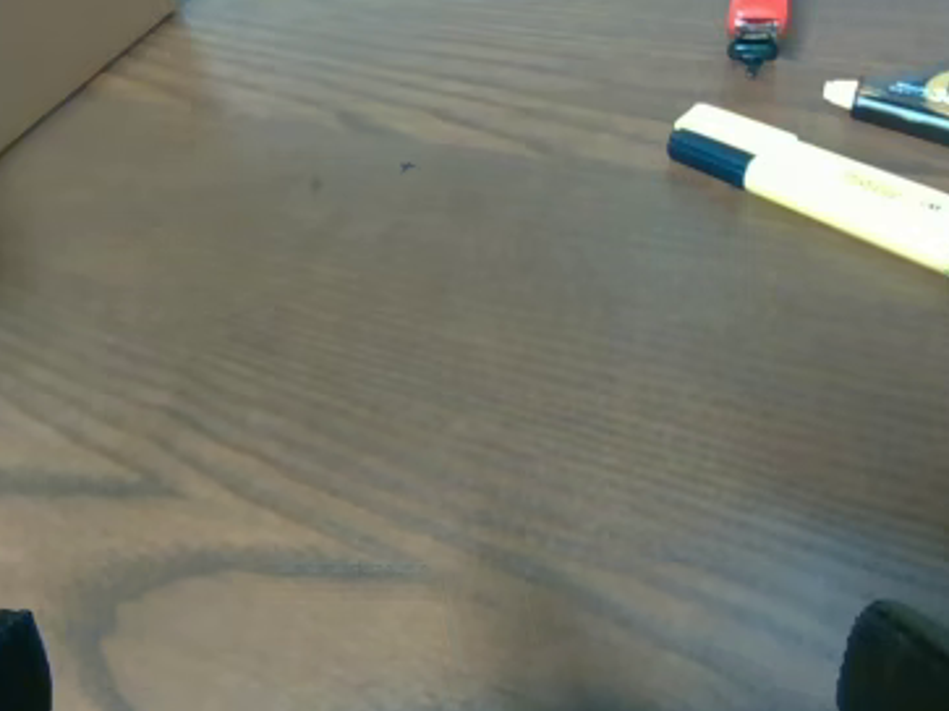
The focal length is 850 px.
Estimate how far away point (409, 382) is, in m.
0.28
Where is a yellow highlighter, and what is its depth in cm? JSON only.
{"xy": [916, 220], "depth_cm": 26.7}
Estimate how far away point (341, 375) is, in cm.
28.5
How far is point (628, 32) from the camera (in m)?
0.39
